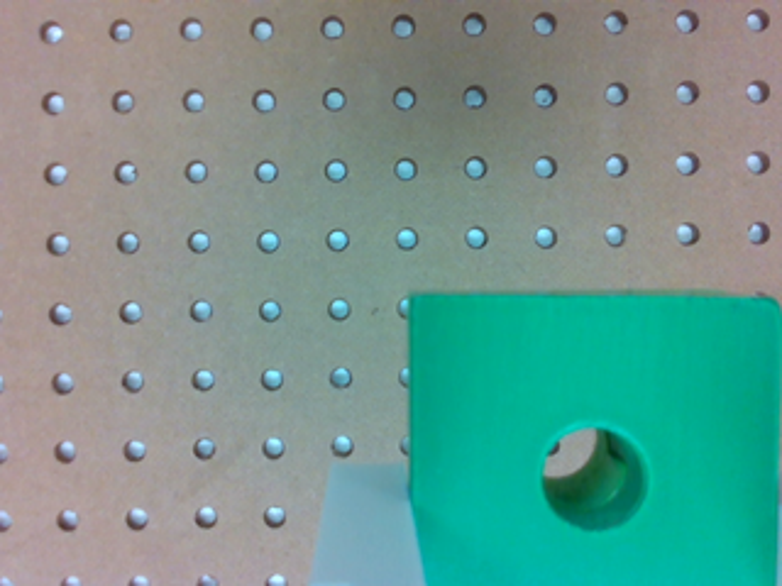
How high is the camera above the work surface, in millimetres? 273 mm
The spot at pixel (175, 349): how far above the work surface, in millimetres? 0 mm
